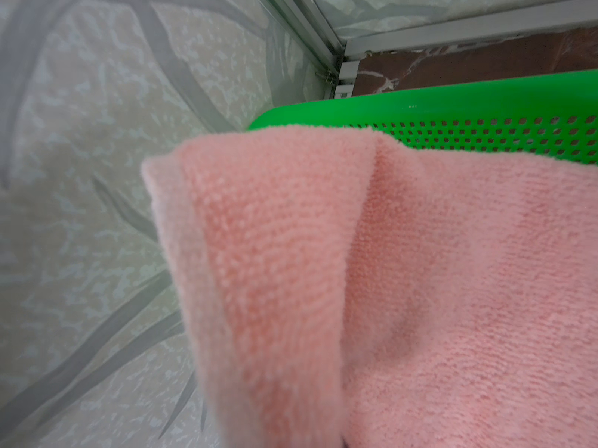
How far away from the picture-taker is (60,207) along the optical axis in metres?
0.190

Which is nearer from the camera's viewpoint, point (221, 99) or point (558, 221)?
point (558, 221)

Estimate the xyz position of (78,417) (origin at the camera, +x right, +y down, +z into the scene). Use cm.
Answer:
(-20.9, 17.2, 23.7)

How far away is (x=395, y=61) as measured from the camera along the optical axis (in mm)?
292

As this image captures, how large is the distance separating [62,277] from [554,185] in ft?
1.014

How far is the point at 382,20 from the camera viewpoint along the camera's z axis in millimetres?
300

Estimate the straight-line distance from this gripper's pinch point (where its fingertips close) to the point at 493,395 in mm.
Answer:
79

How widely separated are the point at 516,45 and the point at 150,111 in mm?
333

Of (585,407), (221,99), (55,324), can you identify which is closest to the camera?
(585,407)

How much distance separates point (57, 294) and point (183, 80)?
20.3 cm

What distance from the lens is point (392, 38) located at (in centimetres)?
30.7

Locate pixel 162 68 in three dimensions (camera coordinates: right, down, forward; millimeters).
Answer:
(-120, -128, 220)

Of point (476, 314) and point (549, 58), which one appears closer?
point (476, 314)

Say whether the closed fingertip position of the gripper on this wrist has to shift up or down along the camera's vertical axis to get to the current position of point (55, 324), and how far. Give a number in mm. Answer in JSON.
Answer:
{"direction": "down", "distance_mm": 27}

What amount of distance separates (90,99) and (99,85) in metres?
0.012

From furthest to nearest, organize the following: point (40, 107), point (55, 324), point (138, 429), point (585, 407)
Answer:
point (138, 429) → point (55, 324) → point (40, 107) → point (585, 407)

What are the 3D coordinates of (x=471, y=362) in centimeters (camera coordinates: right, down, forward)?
(6.9, 5.2, 10.1)

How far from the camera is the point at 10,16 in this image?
0.150 m

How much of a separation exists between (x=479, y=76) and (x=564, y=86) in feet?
0.413

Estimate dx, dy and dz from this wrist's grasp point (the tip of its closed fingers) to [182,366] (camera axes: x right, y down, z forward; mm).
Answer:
(-145, 117, 222)

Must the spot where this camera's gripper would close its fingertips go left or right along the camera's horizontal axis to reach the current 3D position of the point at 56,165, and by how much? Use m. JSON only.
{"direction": "left", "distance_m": 0.176}

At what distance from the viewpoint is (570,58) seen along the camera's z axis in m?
0.207

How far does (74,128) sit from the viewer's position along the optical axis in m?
0.186

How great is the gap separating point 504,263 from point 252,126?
0.249 metres

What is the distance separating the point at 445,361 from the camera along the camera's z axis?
103 millimetres

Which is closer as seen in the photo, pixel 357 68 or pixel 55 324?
pixel 55 324

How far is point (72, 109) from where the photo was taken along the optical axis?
18.2 cm
